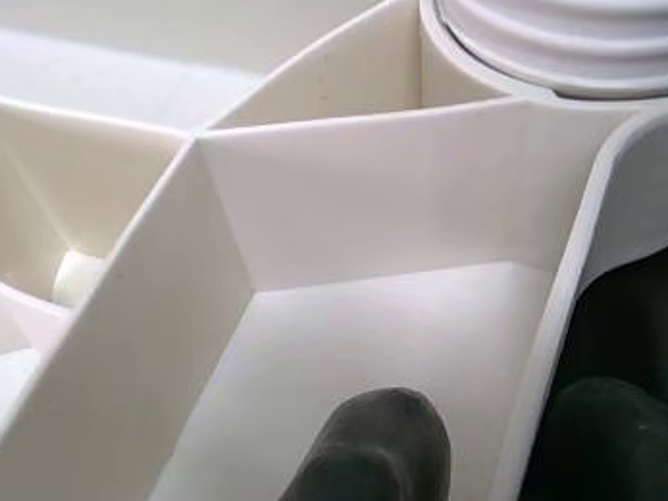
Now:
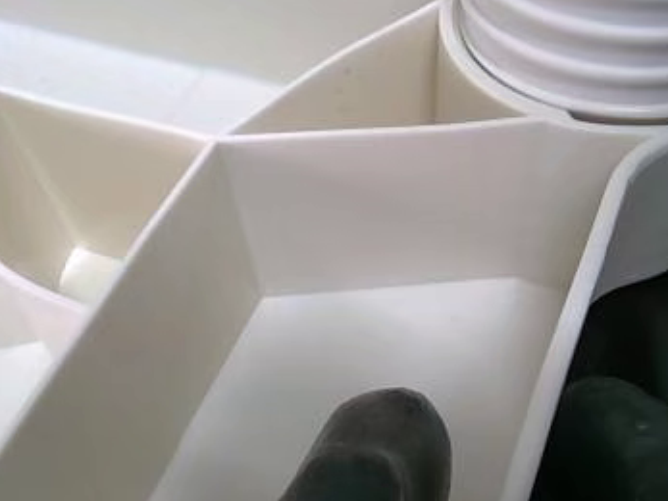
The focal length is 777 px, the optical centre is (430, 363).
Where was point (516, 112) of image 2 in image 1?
[500, 93]
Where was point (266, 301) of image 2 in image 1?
[259, 297]
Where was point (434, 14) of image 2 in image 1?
out of view
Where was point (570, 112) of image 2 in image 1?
[554, 90]
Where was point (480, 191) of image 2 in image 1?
[469, 172]
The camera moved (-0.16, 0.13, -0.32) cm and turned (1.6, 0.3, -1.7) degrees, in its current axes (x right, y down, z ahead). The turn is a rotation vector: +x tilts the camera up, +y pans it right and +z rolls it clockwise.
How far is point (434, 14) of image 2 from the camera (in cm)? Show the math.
Match in image 1: out of view, so can't triangulate
Depth ≈ 13.0 cm
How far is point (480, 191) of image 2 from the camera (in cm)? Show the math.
Match in image 1: (469, 172)
Lens distortion: small
Without the rotation = (469, 172) rotated by (-1.6, -0.3, 1.7) degrees = (470, 196)
Disparity in x = 470 - 480 = -10 px
Pixels from centre = 470 - 430 = 40 px
Depth = (focal length · move right - pixels from centre · move ahead) / disparity = (777 · (-0.16) - 40 · (-0.32)) / (-10) = (-124.32 - (-12.8)) / (-10) = -111.52 / (-10) = 11.2 cm
